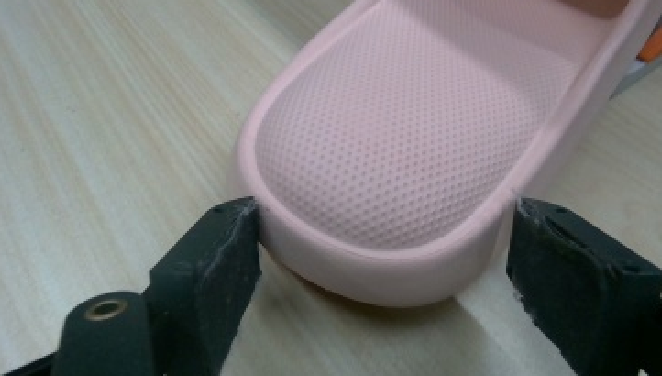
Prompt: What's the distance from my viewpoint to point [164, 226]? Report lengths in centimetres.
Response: Approx. 12.3 centimetres

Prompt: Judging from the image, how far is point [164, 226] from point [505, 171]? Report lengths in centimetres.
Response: Approx. 9.9 centimetres

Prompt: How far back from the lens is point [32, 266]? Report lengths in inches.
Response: Approx. 4.5 inches

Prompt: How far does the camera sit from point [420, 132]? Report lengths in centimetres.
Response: Approx. 10.4 centimetres

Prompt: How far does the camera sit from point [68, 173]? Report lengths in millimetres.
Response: Approx. 133 millimetres

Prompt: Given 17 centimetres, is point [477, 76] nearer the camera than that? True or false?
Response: True

